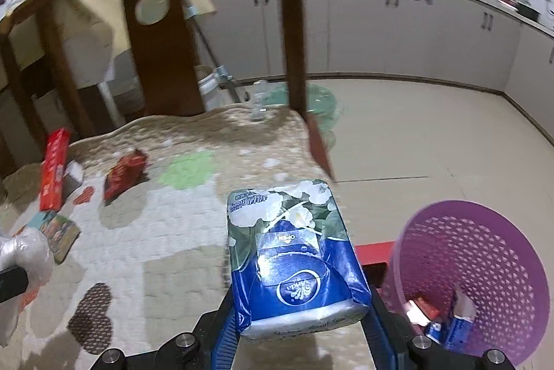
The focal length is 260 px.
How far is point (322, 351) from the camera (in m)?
0.17
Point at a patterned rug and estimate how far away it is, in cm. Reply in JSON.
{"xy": [186, 251], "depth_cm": 23.9}
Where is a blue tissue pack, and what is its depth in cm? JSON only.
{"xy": [295, 264], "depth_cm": 10.2}
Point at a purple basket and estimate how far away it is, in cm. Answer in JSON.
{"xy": [477, 268], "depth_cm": 32.6}
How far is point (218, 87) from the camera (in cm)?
86.9
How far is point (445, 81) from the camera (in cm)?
148.3
